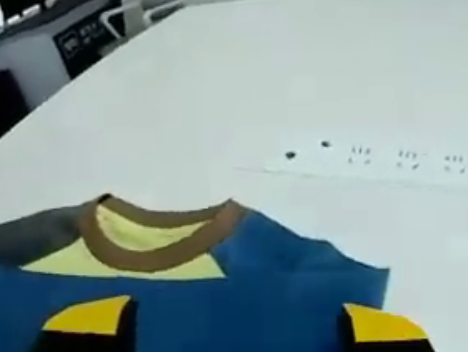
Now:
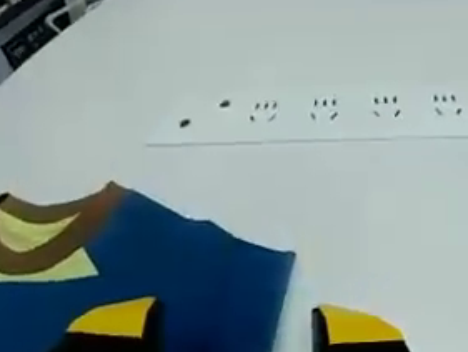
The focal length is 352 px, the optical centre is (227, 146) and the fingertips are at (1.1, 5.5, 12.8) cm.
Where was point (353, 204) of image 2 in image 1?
[429, 238]
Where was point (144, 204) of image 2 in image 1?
[263, 221]
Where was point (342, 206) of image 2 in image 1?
[421, 238]
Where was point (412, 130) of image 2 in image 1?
out of view
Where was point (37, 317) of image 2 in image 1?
[160, 310]
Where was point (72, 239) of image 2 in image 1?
[196, 245]
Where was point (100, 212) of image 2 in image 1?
[226, 224]
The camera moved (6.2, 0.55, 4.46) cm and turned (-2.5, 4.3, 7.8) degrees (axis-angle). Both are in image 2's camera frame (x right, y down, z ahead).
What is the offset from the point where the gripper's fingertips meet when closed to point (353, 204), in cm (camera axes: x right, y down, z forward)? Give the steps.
Same point in image 1: (429, 238)
Lens distortion: too large to triangulate
Depth ≈ 16.6 cm
Right of the camera ≈ 6.3 cm
Down from the camera ≈ 2.9 cm
From the fingertips = (right, down, depth) − fingertips = (6.3, 2.9, 16.6) − (1.1, 5.5, 12.8) = (5.2, -2.6, 3.8) cm
Is that point where the fingertips would close? no
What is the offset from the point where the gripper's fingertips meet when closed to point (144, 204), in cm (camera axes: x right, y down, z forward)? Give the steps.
Same point in image 1: (263, 221)
Lens distortion: small
Without the rotation = (263, 221) rotated by (2.5, -4.3, -7.8) degrees = (245, 201)
Shift in x = 245 − 144 = 101 px
Pixels from centre = 245 − 227 = 18 px
Depth = (focal length × move right − pixels from centre × move ahead) ÷ shift = (352 × 6.2 − 18 × 4.46) ÷ 101 = (2182.4 − 80.28) ÷ 101 = 2102.12 ÷ 101 = 20.8 cm
Right of the camera ≈ -5.1 cm
Down from the camera ≈ 3.5 cm
From the fingertips = (right, down, depth) − fingertips = (-5.1, 3.5, 20.8) − (1.1, 5.5, 12.8) = (-6.2, -2.0, 8.0) cm
Is that point where the fingertips would close? no
